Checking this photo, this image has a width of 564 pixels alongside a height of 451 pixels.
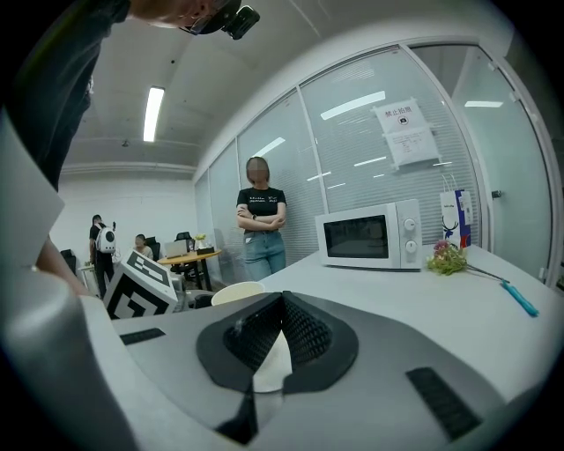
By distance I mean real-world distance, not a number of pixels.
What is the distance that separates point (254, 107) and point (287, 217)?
59.31 inches

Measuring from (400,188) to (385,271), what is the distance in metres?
0.56

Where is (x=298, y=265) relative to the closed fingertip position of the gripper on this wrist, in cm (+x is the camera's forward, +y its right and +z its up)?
(60.8, 9.4, -16.2)

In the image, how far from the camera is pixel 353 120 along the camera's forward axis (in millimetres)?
735

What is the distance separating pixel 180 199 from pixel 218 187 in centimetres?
172.6

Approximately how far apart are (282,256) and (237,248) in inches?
40.54

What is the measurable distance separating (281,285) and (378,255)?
0.38m

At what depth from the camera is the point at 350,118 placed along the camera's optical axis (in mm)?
747

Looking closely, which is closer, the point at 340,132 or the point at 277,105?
the point at 340,132

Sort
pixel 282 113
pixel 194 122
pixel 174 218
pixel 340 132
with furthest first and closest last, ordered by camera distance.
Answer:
pixel 174 218, pixel 194 122, pixel 282 113, pixel 340 132

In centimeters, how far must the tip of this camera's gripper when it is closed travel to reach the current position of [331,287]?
37.4

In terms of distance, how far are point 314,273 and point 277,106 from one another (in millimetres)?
1616

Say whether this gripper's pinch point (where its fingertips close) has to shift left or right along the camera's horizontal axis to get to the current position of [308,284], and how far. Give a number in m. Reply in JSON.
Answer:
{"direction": "right", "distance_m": 0.104}

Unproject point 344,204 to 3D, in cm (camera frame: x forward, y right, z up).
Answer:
(87.6, 43.0, 15.2)

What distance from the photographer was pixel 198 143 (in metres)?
2.73

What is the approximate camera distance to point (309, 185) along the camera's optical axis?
3.370ft

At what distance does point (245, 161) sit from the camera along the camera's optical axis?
1536 mm

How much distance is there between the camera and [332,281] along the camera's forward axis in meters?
0.45

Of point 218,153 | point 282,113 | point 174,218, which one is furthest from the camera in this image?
point 174,218

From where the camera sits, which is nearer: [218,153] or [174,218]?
[218,153]

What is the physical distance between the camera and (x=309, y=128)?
95.2cm

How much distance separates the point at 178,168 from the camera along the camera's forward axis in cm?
252.9

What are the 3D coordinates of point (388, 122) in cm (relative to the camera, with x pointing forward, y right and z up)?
(59.3, 68.3, 67.1)

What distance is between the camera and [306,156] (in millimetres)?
1014

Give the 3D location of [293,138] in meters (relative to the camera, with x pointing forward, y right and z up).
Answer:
(1.073, 0.095, 0.793)

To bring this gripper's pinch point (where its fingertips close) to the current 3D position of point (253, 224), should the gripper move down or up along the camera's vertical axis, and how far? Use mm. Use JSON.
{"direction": "up", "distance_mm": 70}

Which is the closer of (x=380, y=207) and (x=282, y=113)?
(x=380, y=207)
